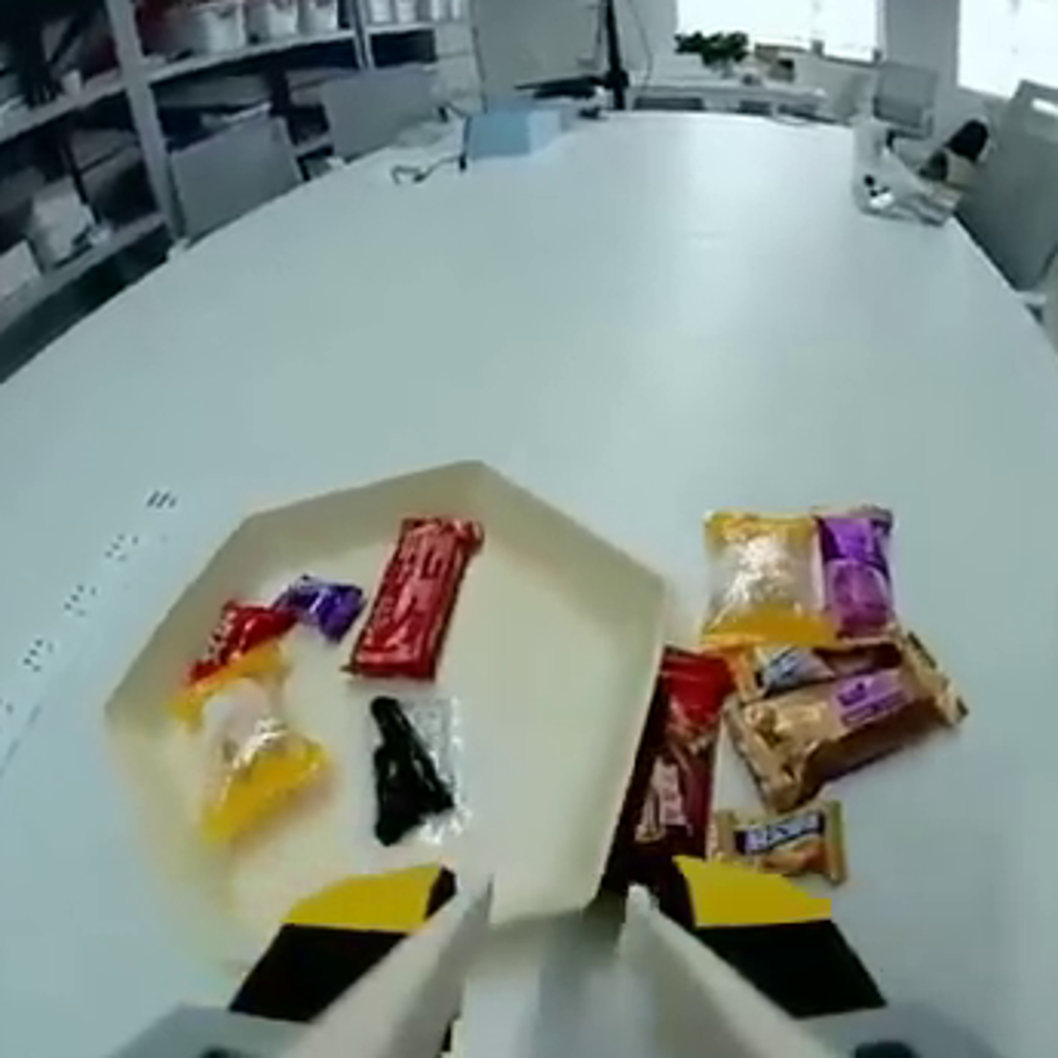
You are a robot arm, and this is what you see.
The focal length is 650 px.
**A tool is carried from the purple sweet located at x=329, y=608 straight over to the yellow-wrapped snack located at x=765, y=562. Does it head left or right in the picture?**
right

**To drag a cursor across this photo from the purple sweet located at x=329, y=608 to the yellow-wrapped snack, which way would you move the mouse, left or right?**
right

